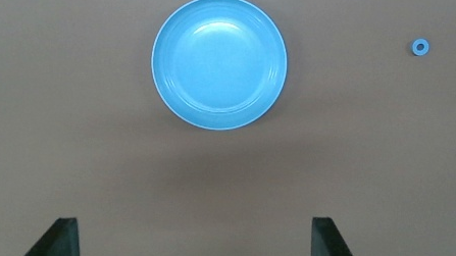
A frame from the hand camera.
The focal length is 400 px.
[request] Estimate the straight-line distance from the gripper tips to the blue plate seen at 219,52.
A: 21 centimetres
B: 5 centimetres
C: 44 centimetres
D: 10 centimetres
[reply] C
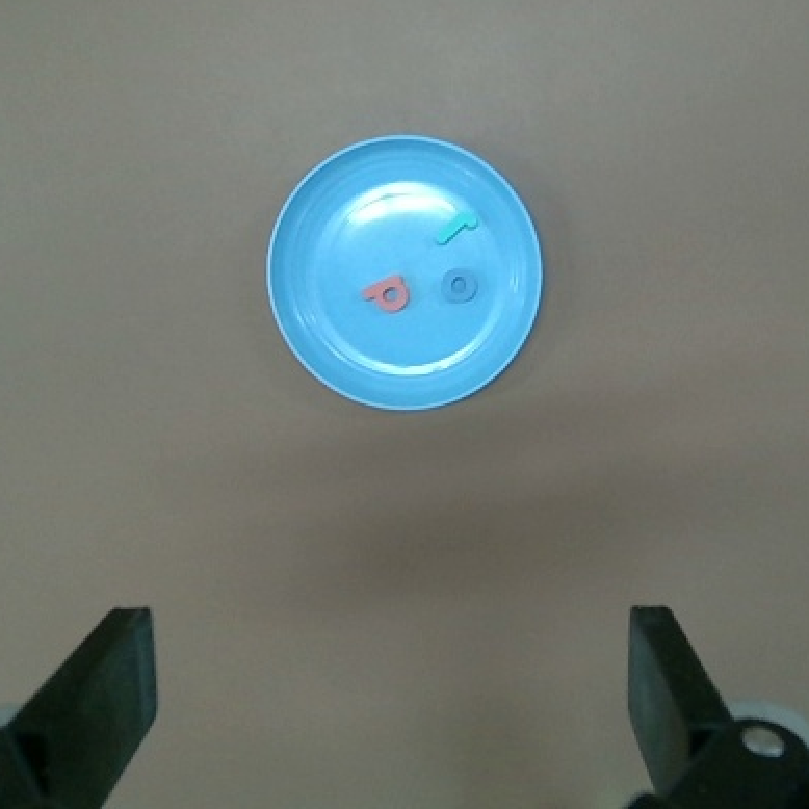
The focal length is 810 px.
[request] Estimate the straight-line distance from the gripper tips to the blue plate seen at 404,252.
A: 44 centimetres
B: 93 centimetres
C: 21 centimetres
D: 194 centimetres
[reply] A
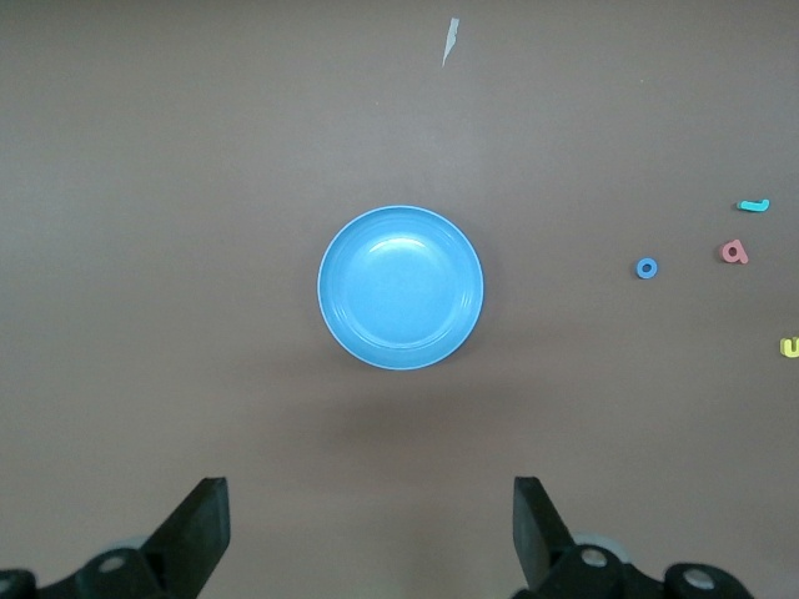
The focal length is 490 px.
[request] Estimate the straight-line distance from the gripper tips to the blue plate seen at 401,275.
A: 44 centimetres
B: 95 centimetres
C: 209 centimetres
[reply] A
